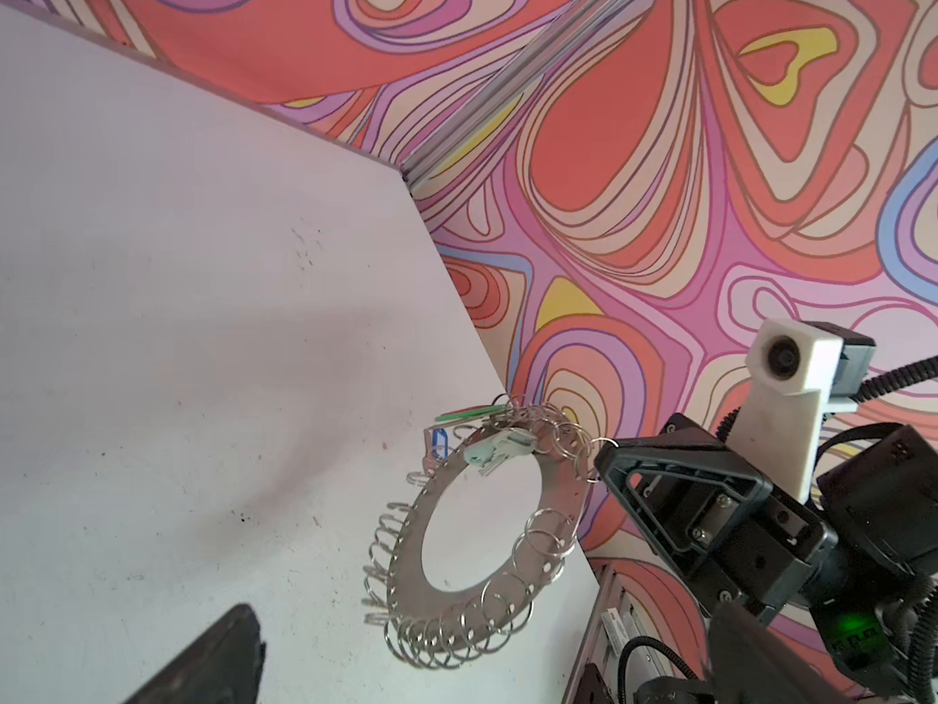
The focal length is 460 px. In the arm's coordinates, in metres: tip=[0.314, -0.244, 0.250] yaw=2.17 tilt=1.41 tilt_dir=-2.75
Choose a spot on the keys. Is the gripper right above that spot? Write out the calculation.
Keys: pixel (490, 451)
Where the gripper would land: below the image
Offset right in the image ≈ 0.090 m
Offset up in the image ≈ 0.135 m
Image right, in the arm's axes = (cos(yaw), sin(yaw)) = (cos(2.17), sin(2.17)) = (-0.564, 0.826)
Image up, in the arm's axes = (-sin(yaw), cos(yaw)) = (-0.826, -0.564)
Move = offset right * image right + offset up * image up = 0.090 * (-0.564, 0.826) + 0.135 * (-0.826, -0.564) = (-0.162, -0.002) m
Target = tip + move = (0.314, -0.244) + (-0.162, -0.002) = (0.152, -0.246) m
Length of the move = sqrt((-0.162)^2 + (-0.002)^2) = 0.162 m
Lined up (within 0.02 m)? 0.162 >= 0.02, so no
